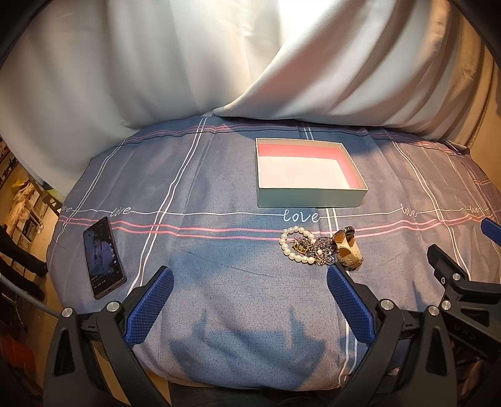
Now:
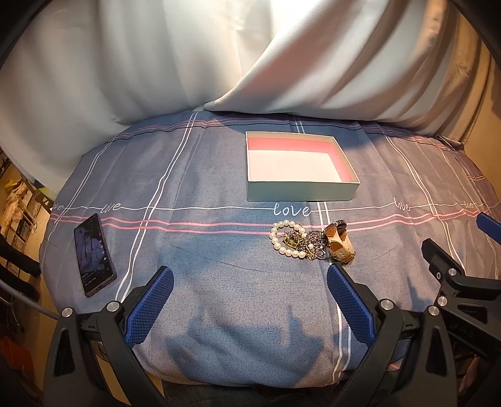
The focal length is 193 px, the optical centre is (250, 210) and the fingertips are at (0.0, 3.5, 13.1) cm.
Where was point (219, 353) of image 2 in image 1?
[229, 356]
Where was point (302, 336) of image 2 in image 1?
[310, 340]
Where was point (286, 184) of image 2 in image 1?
[295, 191]
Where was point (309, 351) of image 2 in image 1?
[316, 354]
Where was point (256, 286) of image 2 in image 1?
[266, 291]
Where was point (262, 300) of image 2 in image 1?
[271, 304]
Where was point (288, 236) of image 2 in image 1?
[297, 242]
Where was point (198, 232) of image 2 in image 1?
[209, 238]
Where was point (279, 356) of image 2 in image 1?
[288, 359]
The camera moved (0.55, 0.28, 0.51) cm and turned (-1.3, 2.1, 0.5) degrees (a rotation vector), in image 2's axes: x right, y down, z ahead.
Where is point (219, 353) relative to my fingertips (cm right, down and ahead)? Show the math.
Same point in image 1: (229, 356)
Lens distortion: too large to triangulate
Depth by eye ≈ 17.9 cm
Right of the camera ≈ -3.6 cm
Down from the camera ≈ 16.9 cm
From the fingertips = (right, down, depth) - fingertips = (-3.6, 16.9, 17.9) - (0.0, 3.5, 13.1) = (-3.6, 13.4, 4.8) cm
Between the fingers? no
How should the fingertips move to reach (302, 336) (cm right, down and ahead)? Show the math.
Same point in image 1: (310, 340)
Lens distortion: too large to triangulate
Depth by eye ≈ 19.0 cm
Right of the camera ≈ 6.4 cm
Down from the camera ≈ 15.2 cm
From the fingertips = (right, down, depth) - fingertips = (6.4, 15.2, 19.0) - (0.0, 3.5, 13.1) = (6.4, 11.7, 5.9) cm
Between the fingers? no
